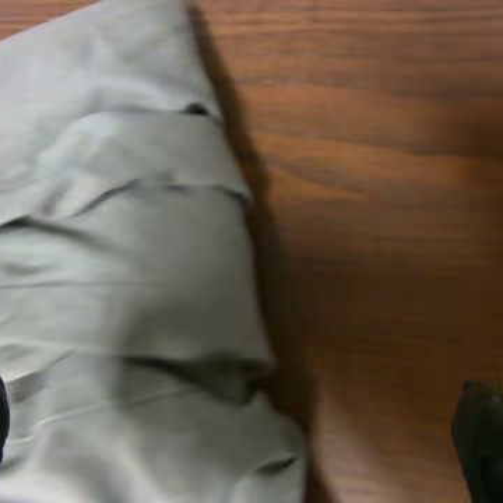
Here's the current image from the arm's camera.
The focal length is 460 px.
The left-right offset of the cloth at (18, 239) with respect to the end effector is 0.09 meters left.
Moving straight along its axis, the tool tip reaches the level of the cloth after 0.11 meters.
